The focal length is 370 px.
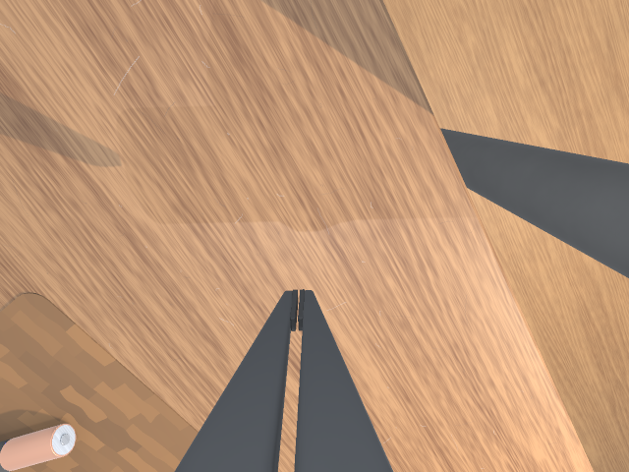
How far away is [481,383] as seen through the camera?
9.91 inches

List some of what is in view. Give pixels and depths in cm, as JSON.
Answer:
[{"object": "battery", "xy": [36, 447], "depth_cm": 25.0}]

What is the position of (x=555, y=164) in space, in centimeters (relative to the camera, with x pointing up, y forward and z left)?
(7.5, 39.0, -25.5)

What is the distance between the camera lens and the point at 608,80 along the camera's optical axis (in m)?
0.903

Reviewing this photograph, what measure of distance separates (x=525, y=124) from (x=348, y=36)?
3.071ft

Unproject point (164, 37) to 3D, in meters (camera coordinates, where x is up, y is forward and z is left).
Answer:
(0.099, 0.184, 0.075)

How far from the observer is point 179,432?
269 mm

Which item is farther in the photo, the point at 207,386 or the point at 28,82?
the point at 207,386

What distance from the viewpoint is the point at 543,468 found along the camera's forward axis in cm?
27.7

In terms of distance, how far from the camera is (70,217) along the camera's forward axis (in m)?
0.216

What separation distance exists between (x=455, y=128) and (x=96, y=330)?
92.8 centimetres

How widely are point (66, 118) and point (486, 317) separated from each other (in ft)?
0.885

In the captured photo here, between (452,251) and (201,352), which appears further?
(201,352)

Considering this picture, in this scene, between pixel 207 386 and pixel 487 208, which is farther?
pixel 487 208

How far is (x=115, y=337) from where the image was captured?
0.243m

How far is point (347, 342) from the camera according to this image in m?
0.242

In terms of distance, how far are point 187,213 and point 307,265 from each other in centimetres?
7.6

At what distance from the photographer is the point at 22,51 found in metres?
0.187
